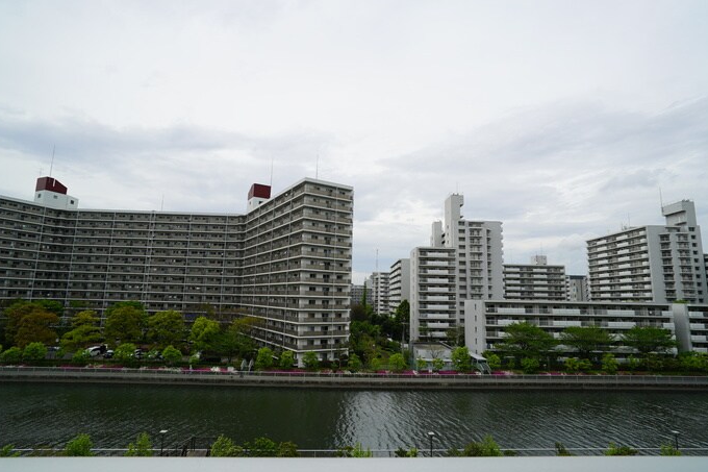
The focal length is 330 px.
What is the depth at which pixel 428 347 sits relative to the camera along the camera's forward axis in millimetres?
48326

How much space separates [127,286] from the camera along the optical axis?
6262 centimetres

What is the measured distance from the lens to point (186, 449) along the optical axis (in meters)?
16.8

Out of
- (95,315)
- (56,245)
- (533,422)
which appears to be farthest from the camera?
(56,245)

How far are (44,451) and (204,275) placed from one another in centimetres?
4847

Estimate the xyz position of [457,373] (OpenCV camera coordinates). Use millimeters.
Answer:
(11814, 15692, 37950)

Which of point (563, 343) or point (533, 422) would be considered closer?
point (533, 422)

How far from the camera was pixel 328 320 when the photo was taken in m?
42.4

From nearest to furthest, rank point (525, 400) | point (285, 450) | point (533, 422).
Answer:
1. point (285, 450)
2. point (533, 422)
3. point (525, 400)

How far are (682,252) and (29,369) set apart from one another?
10368 centimetres

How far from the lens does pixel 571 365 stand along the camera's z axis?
39.1m

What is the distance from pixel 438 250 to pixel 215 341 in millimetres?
42019

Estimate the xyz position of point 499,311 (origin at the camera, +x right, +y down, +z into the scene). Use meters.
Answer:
(20.39, 10.54, 46.69)

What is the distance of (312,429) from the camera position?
2360cm

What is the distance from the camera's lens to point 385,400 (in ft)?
102

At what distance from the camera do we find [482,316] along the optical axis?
46.4 meters

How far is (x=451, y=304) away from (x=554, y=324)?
1906 centimetres

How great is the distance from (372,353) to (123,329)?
3241cm

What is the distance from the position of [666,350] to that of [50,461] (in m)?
59.6

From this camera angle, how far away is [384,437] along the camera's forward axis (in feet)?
75.1

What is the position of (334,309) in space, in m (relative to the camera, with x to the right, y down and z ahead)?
(-2.49, 9.55, 42.87)

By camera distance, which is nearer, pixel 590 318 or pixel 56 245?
pixel 590 318
